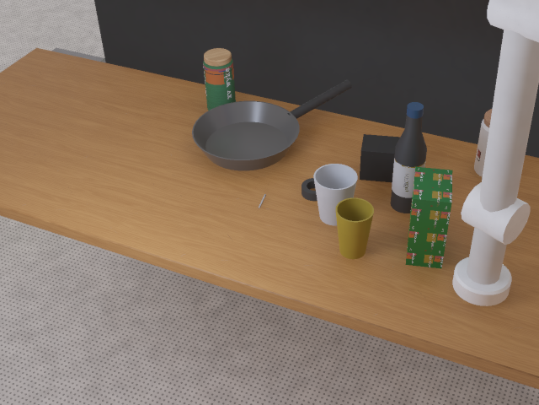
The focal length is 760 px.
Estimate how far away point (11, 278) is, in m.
2.753
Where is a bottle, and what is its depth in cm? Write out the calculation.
Position in the image: (408, 159)
Endpoints: (394, 156), (425, 159)
Span in the image = √((425 − 394)² + (159 − 156)²) = 31 px
Physical span ≈ 5.9 cm
Distance = focal length × physical span / span in the image = 760 × 5.9 / 31 = 144.6 cm
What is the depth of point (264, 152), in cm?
169.6
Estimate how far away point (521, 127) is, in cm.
110.4
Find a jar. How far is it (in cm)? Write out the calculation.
Position in the image: (219, 78)
Endpoints: (216, 48), (221, 103)
Span in the image = √((221 − 216)² + (103 − 48)²) = 55 px
Physical span ≈ 12.8 cm
Distance = focal length × physical span / span in the image = 760 × 12.8 / 55 = 176.9 cm
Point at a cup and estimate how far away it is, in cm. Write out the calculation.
Position in the image: (354, 230)
Endpoints: (354, 197), (354, 258)
Span in the image = 258 − 197 = 61 px
Physical span ≈ 11.3 cm
Distance = focal length × physical span / span in the image = 760 × 11.3 / 61 = 140.8 cm
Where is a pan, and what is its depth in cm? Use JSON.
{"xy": [253, 131], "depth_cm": 176.3}
